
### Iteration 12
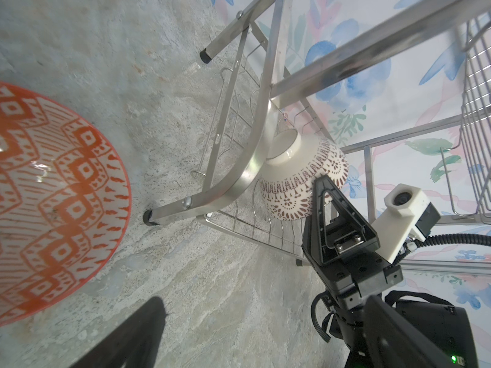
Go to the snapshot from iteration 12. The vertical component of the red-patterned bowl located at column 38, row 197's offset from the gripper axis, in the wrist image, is 1.7 centimeters up.

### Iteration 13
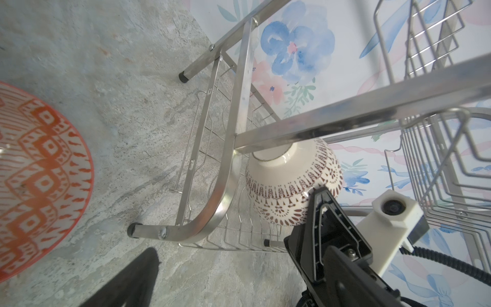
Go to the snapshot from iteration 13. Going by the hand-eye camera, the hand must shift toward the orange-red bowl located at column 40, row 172 up.
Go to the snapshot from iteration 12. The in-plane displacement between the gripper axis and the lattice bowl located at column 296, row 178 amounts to 3.5 centimeters to the right and 0.3 centimeters up.
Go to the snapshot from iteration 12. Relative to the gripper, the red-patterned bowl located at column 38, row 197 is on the left.
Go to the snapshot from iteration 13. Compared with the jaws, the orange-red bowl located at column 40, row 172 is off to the left.
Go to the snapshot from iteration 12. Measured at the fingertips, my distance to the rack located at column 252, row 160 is 7.9 centimeters.
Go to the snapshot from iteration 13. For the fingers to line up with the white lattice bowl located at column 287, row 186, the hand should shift 4.5 centimeters to the right.
